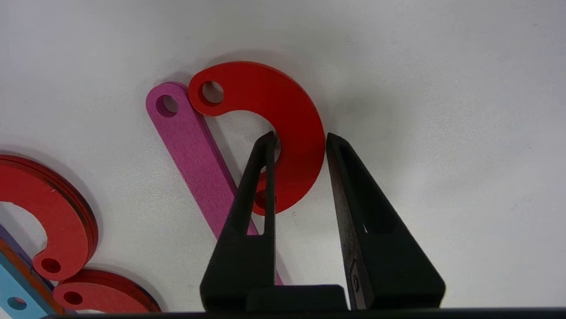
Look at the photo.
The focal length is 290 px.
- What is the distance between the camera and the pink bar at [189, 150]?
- Seen from the camera, the pink bar at [189, 150] lies at a depth of 10.7cm.
